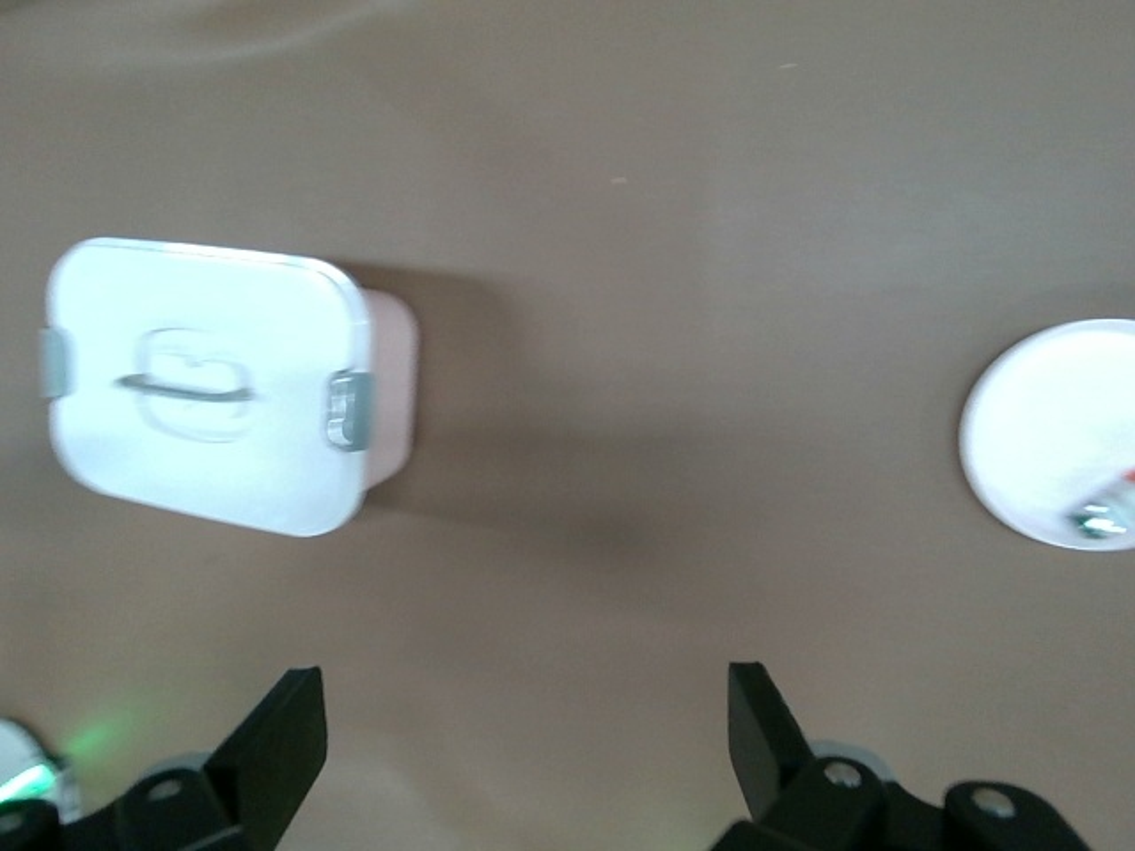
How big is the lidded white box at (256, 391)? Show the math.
Actual span ≈ 34.5 cm
Edges: (41, 365), (414, 410)
Apparent span = √((414 - 41)² + (410 - 365)²) = 376 px
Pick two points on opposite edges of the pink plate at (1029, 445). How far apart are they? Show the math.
Actual span ≈ 17.6 cm
Edges: (1047, 328), (1047, 543)
Apparent span = 543 - 328 = 215 px
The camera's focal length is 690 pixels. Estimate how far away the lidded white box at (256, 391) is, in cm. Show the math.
Distance = focal length · actual span / apparent span = 690 · 34.5 / 376 = 63.3 cm
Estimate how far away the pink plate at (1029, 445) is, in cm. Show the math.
Distance = focal length · actual span / apparent span = 690 · 17.6 / 215 = 56.5 cm
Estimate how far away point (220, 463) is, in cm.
60.7
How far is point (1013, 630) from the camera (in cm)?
59.0
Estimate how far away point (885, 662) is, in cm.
62.4
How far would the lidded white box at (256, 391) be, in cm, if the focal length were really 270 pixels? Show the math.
Distance = focal length · actual span / apparent span = 270 · 34.5 / 376 = 24.8 cm
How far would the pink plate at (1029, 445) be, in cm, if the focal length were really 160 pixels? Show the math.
Distance = focal length · actual span / apparent span = 160 · 17.6 / 215 = 13.1 cm
